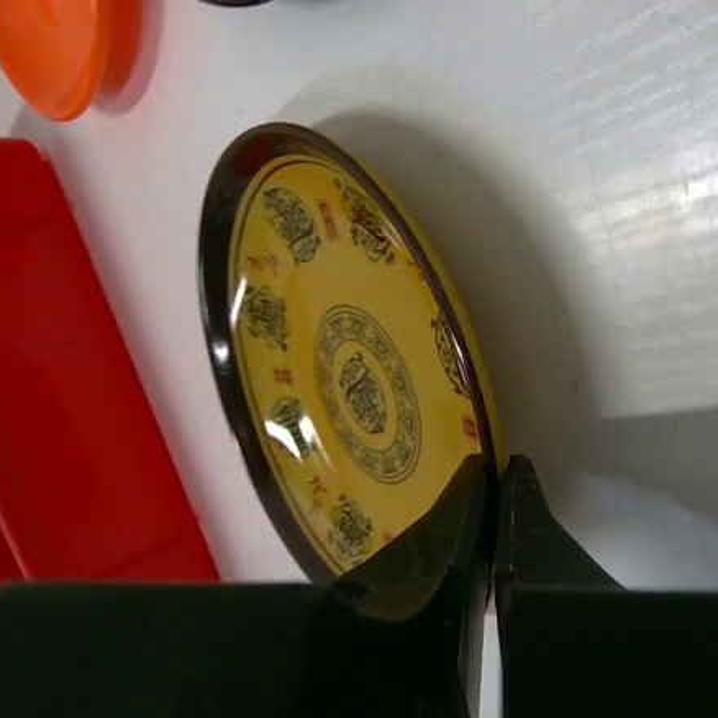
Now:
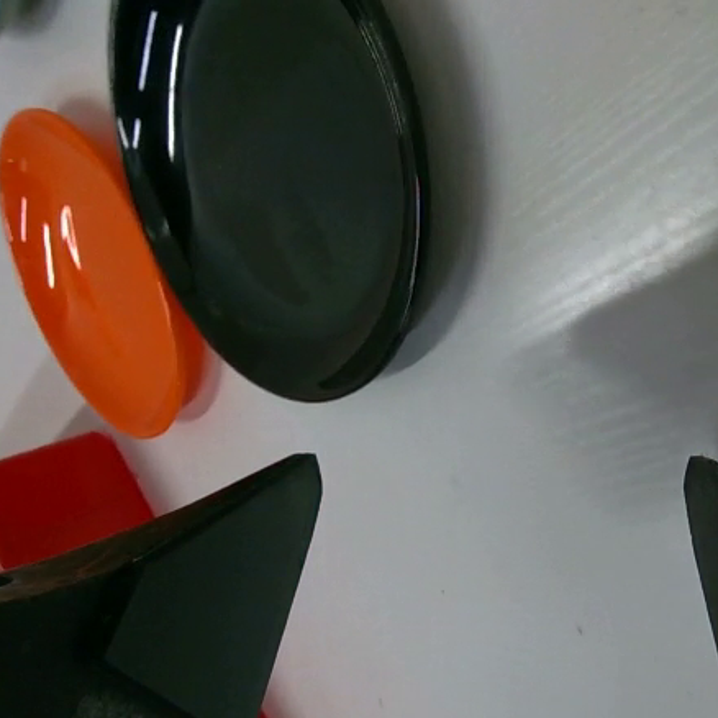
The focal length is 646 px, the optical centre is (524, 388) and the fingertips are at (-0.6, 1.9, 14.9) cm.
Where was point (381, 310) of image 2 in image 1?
out of view
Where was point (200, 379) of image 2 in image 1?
[136, 52]
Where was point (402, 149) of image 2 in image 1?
out of view
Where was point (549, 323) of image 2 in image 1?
out of view
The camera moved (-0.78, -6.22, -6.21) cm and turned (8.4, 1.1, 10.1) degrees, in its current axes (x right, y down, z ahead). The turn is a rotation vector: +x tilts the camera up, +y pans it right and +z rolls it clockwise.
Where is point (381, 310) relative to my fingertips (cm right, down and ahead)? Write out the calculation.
Match in image 1: out of view, so can't triangulate
Depth by eye ≈ 19.3 cm
Right of the camera = (x − centre x) × depth ÷ focal length = (381 − 524) × 19.3 ÷ 646 = -4.3 cm
Down from the camera = (y − centre y) × depth ÷ focal length = (310 − 388) × 19.3 ÷ 646 = -2.3 cm
From the fingertips = (right, down, depth) − fingertips = (-4.3, -2.3, 19.3) − (-0.6, 1.9, 14.9) = (-3.7, -4.2, 4.4) cm
Would closing now pinch that exact spot? no
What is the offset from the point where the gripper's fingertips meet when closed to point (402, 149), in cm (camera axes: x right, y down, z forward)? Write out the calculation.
Match in image 1: out of view, so can't triangulate
Depth by eye ≈ 16.3 cm
Right of the camera = (x − centre x) × depth ÷ focal length = (402 − 524) × 16.3 ÷ 646 = -3.1 cm
Down from the camera = (y − centre y) × depth ÷ focal length = (149 − 388) × 16.3 ÷ 646 = -6.0 cm
From the fingertips = (right, down, depth) − fingertips = (-3.1, -6.0, 16.3) − (-0.6, 1.9, 14.9) = (-2.5, -7.9, 1.4) cm
Would closing now pinch that exact spot? no
